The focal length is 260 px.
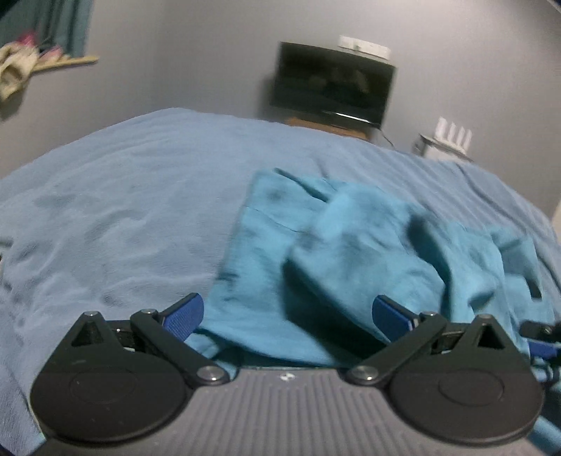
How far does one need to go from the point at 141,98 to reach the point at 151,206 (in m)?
2.02

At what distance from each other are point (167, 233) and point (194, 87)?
1981mm

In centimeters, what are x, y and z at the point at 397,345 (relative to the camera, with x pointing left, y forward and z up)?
(-3.5, 7.2, -3.5)

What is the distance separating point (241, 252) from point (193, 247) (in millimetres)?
63

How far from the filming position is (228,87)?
1.75 metres

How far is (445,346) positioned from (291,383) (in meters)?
0.07

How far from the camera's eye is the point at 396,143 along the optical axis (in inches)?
66.11

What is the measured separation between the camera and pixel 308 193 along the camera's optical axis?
424mm

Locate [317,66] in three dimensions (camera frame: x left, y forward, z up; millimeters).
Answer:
(-200, 1411, 1070)

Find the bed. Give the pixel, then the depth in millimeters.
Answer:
(123, 210), 317 millimeters

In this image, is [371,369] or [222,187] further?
[222,187]

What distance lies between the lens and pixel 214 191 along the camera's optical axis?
412 mm

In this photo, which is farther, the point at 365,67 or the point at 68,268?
the point at 365,67

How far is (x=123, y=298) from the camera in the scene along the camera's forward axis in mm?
223

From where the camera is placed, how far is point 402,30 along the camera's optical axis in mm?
1275

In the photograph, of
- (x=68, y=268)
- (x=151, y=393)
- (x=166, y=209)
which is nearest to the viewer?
(x=151, y=393)

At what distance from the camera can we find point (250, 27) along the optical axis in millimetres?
1482

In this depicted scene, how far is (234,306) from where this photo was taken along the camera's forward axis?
0.830 feet
